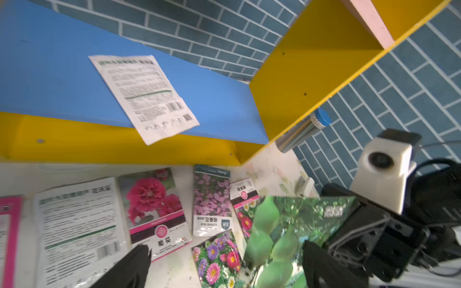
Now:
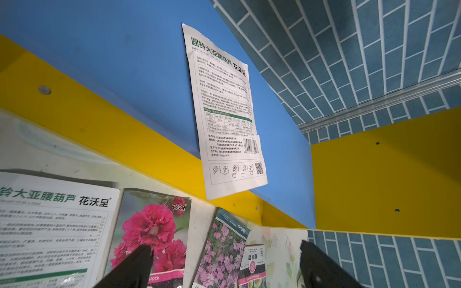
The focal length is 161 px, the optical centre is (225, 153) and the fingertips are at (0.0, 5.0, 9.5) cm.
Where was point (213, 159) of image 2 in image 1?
[143, 123]
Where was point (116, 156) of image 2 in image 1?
[101, 159]
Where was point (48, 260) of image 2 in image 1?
[90, 225]
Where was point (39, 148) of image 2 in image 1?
[56, 173]
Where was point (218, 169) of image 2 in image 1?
[149, 127]
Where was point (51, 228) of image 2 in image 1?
[84, 210]
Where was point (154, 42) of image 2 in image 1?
[75, 76]
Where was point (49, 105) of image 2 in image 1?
[48, 148]
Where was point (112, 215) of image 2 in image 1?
[116, 193]
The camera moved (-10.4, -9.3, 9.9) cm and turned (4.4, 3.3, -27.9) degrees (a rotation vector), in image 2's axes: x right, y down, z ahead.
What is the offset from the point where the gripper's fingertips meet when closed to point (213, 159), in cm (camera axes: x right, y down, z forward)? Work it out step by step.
Match in image 1: (143, 123)
Lens distortion: small
With the camera's turn undone = (143, 123) rotated by (-4.4, -3.3, 27.9) degrees = (154, 97)
Shift in y = 97 - 159 = -62 px
Pixels from centre = 97 - 153 = -56 px
Depth = (focal length × move down - pixels from centre × move ahead) / shift = (161 × (-9.3) - (-56) × 9.9) / (-62) = (-1497.3 - (-554.4)) / (-62) = -942.9 / (-62) = 15.2 cm
Right of the camera = (x - centre x) × depth / focal length = (213 - 225) × 15.2 / 161 = -1.1 cm
Down from the camera = (y - centre y) × depth / focal length = (159 - 153) × 15.2 / 161 = 0.6 cm
From the fingertips = (right, down, depth) - fingertips = (-1.1, 0.6, 15.2) - (0.0, 5.0, 9.5) = (-1.1, -4.4, 5.7) cm
Between the fingers? no
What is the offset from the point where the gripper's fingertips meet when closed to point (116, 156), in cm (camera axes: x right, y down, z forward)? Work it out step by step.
Match in image 1: (101, 159)
Lens distortion: small
With the camera's turn undone = (101, 159) rotated by (-4.4, -3.3, 27.9) degrees = (96, 108)
Shift in y = 108 - 156 = -48 px
Pixels from centre = 108 - 153 = -45 px
Depth = (focal length × move down - pixels from centre × move ahead) / shift = (161 × (-9.3) - (-45) × 9.9) / (-48) = (-1497.3 - (-445.5)) / (-48) = -1051.8 / (-48) = 21.9 cm
Right of the camera ≈ -14.8 cm
Down from the camera ≈ 0.2 cm
From the fingertips = (right, down, depth) - fingertips = (-14.8, 0.2, 21.9) - (0.0, 5.0, 9.5) = (-14.8, -4.8, 12.4) cm
Between the fingers? no
